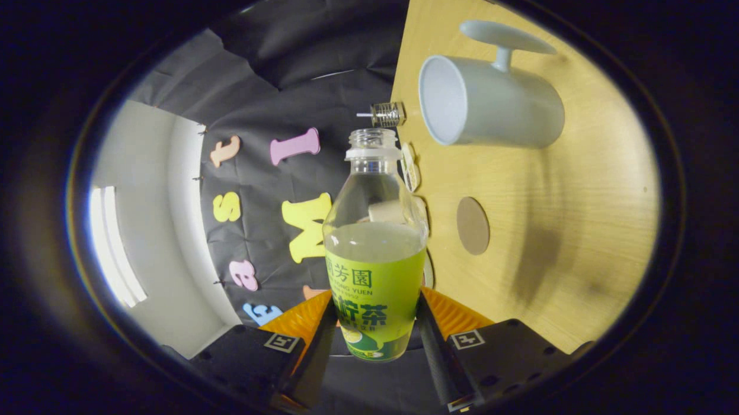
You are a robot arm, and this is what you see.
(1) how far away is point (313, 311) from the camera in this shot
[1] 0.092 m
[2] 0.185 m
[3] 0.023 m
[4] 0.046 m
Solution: 1
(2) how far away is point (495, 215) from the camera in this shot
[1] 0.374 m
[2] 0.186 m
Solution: 2
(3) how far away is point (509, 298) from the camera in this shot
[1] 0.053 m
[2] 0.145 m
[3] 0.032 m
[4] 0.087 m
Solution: 2
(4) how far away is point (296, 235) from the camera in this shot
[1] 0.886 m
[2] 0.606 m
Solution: 1
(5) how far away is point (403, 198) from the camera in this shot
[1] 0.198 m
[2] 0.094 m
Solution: 2
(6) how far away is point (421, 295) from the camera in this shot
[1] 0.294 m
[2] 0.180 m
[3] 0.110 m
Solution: 3
